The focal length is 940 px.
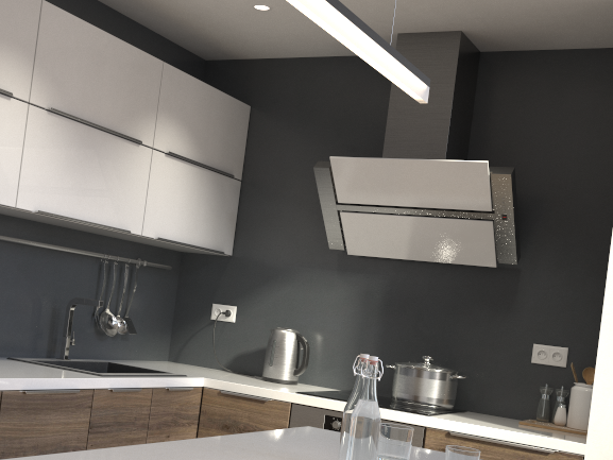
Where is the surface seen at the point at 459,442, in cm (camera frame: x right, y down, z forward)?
(60, 83, 370)

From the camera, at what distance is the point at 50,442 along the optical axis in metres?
3.29

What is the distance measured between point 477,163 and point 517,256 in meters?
0.49

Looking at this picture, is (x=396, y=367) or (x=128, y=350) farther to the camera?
(x=128, y=350)

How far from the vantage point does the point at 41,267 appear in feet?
13.4

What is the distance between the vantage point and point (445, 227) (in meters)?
4.28

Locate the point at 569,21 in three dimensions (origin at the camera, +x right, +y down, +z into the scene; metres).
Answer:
(1.05, -0.83, 4.00)

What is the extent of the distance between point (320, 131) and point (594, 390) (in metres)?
1.95

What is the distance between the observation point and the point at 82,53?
376 cm

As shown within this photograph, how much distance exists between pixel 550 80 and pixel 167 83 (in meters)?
1.71

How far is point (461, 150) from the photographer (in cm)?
439

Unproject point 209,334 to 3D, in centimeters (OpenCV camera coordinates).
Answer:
(-51, 55, 494)

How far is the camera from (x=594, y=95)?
14.0ft

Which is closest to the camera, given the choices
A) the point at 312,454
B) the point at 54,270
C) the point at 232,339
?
the point at 312,454

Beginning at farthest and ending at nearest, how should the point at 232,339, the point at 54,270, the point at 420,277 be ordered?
the point at 232,339 → the point at 420,277 → the point at 54,270

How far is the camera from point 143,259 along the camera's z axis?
15.6 feet

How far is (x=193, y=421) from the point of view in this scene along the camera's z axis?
4171 mm

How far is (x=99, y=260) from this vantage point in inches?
175

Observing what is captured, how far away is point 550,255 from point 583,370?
0.52 m

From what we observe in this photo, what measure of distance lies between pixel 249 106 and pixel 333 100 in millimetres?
469

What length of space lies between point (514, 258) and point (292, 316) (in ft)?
3.77

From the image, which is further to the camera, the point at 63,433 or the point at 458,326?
the point at 458,326

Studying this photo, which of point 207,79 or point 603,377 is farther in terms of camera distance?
point 207,79
